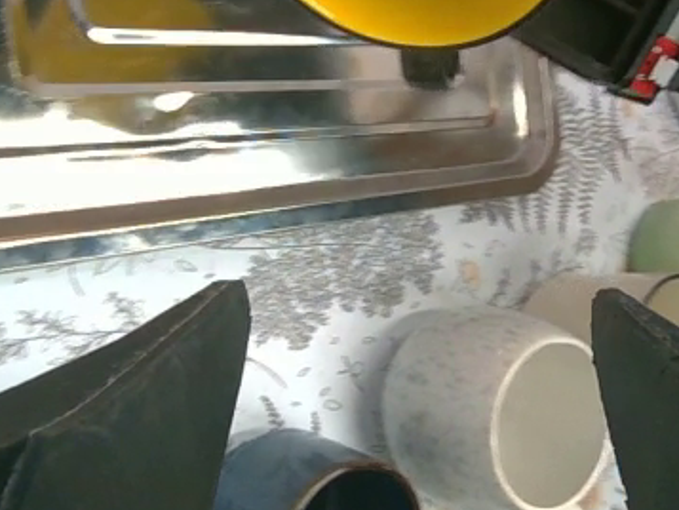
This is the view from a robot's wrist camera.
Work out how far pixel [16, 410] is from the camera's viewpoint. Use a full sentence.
Measured from the camera, pixel [16, 410] is 8.8 cm away.

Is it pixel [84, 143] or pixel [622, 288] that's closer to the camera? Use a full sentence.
In the depth comparison of pixel [84, 143] and pixel [622, 288], the closer one is pixel [84, 143].

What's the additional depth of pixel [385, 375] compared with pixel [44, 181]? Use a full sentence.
The front-to-back separation from pixel [44, 181] back to pixel [385, 375] is 8.5 cm.

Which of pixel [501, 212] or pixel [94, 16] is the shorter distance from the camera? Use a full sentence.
Measured from the camera, the closer of pixel [501, 212] and pixel [94, 16] is pixel [94, 16].

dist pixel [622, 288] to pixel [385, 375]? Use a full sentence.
Pixel [622, 288] and pixel [385, 375] sit about 13.0 cm from each other.

